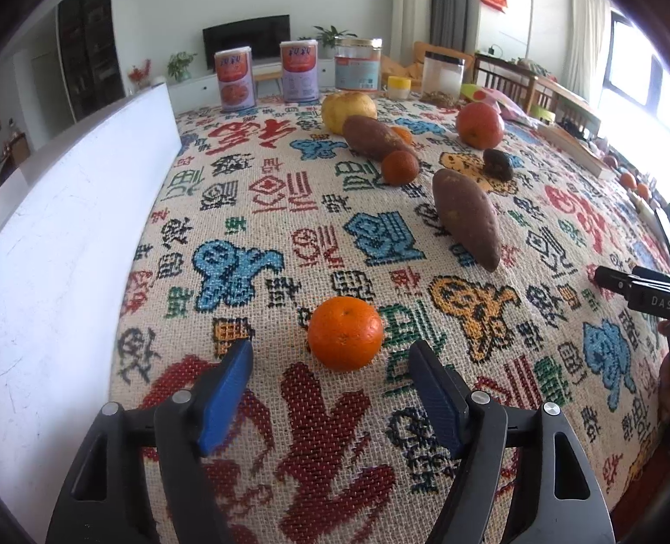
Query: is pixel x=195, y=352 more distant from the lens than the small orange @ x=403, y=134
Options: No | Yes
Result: No
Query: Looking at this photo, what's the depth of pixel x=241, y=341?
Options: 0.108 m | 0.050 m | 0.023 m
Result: 0.108 m
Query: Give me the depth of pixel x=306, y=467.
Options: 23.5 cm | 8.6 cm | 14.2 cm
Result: 8.6 cm
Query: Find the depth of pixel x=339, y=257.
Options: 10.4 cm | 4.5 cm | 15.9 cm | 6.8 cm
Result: 15.9 cm
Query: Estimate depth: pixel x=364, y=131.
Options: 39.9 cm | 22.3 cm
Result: 22.3 cm
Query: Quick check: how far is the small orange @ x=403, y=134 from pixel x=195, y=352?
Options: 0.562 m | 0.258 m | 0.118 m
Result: 0.258 m
